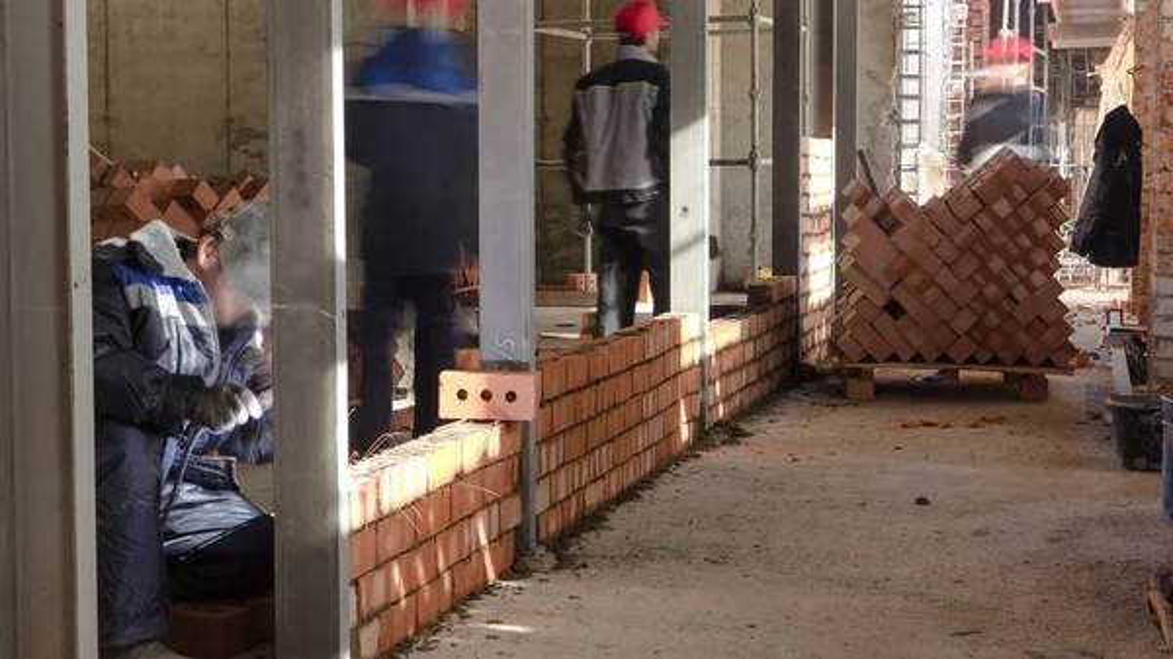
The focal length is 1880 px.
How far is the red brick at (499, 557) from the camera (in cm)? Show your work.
Edge pixels: (511, 532), (487, 583)
Actual size ~ 19.2 cm
Size in the image = sqrt((511 - 487)**2 + (583 - 532)**2) = 56 px
Depth = focal length * actual size / size in the image = 1880 * 19.2 / 56 = 644.6 cm
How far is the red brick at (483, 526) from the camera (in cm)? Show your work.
Edge pixels: (497, 503), (472, 550)
Actual size ~ 17.7 cm
Size in the image = sqrt((497 - 472)**2 + (550 - 503)**2) = 53 px
Depth = focal length * actual size / size in the image = 1880 * 17.7 / 53 = 627.8 cm
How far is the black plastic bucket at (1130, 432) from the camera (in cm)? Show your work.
Edge pixels: (1134, 393), (1134, 470)
Actual size ~ 36.4 cm
Size in the image = 470 - 393 = 77 px
Depth = focal length * actual size / size in the image = 1880 * 36.4 / 77 = 888.7 cm
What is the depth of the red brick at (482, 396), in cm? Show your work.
Edge pixels: (438, 394), (538, 397)
Actual size ~ 34.3 cm
Size in the image = sqrt((538 - 438)**2 + (397 - 394)**2) = 100 px
Depth = focal length * actual size / size in the image = 1880 * 34.3 / 100 = 644.8 cm
